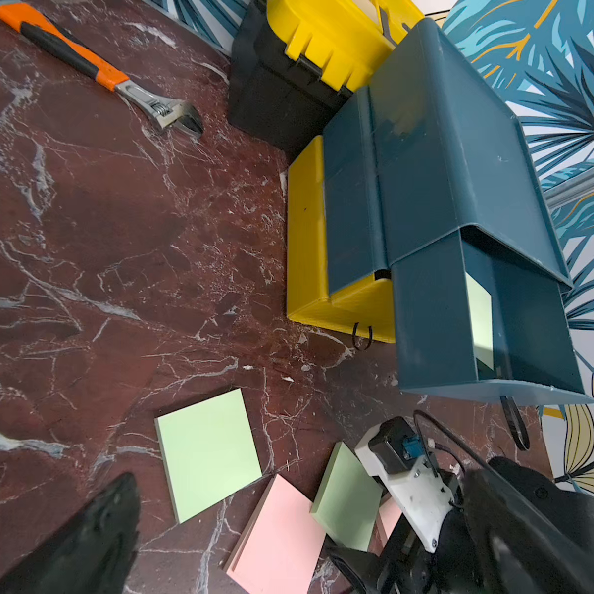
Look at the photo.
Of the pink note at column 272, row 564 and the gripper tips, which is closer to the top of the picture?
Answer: The gripper tips are closer to the top edge than the pink note at column 272, row 564.
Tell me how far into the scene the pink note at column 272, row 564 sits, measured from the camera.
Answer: Its depth is about 290 millimeters.
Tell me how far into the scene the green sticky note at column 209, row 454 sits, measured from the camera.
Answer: Its depth is about 286 millimeters.
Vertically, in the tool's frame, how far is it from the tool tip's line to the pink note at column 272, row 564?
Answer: Moving 239 millimeters down aligns it.
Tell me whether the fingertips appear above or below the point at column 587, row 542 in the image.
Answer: In the image, the fingertips are above the point at column 587, row 542.
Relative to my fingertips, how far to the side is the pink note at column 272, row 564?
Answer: 26 millimeters to the left, more or less.
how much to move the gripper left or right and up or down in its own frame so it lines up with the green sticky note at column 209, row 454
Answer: The gripper should go 80 millimeters to the left and 155 millimeters down.
